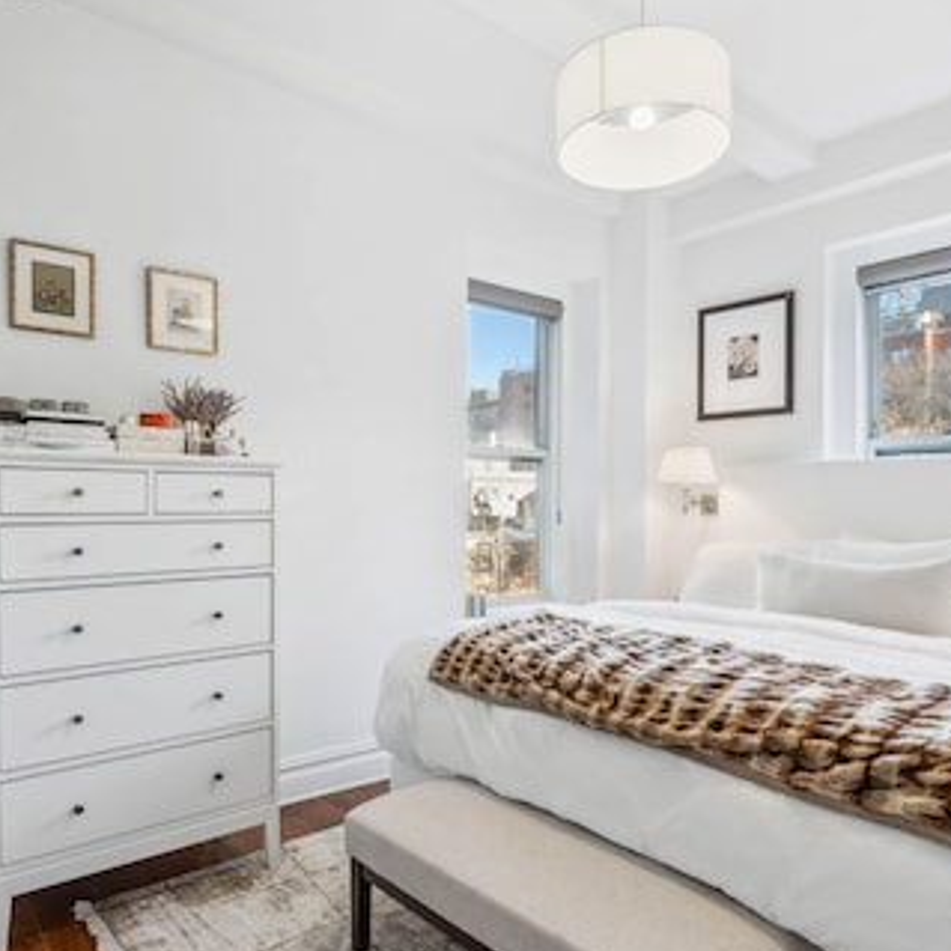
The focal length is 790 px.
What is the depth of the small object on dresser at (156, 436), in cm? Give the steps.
Opposite edges: (113, 437), (199, 440)
Real size ≈ 25.2 cm
Size in the image = √((199 − 113)² + (440 − 437)²) = 86 px
Distance from the camera = focal length × real size / size in the image = 790 × 25.2 / 86 = 231.5 cm
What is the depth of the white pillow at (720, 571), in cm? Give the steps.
Opposite edges: (680, 589), (759, 588)
Real size ≈ 33.4 cm
Size in the image = √((759 − 680)² + (589 − 588)²) = 79 px
Distance from the camera = focal length × real size / size in the image = 790 × 33.4 / 79 = 334.0 cm
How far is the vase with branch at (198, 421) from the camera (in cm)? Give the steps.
Opposite edges: (162, 406), (242, 406)
Real size ≈ 25.6 cm
Size in the image = 242 − 162 = 80 px
Distance from the camera = focal length × real size / size in the image = 790 × 25.6 / 80 = 252.8 cm
